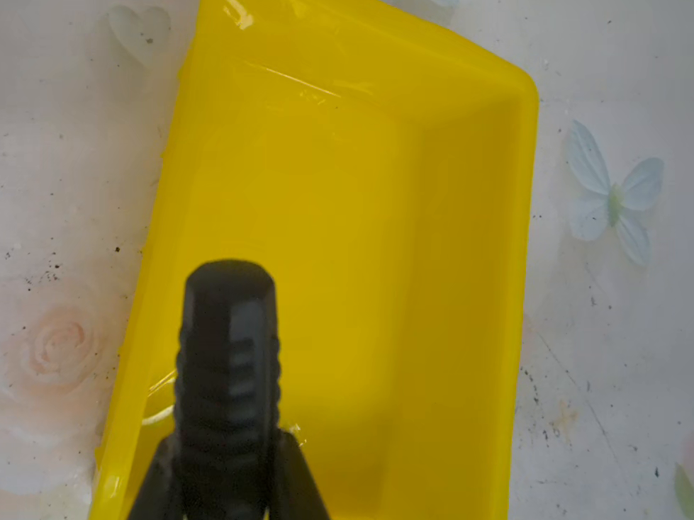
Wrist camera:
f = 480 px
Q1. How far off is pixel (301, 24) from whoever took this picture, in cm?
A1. 22 centimetres

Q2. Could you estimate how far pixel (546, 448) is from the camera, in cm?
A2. 37 centimetres

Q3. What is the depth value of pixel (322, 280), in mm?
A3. 278 millimetres

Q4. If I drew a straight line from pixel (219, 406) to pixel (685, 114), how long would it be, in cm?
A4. 52 centimetres

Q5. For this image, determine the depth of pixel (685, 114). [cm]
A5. 48 centimetres

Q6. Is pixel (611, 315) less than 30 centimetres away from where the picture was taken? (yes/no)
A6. no

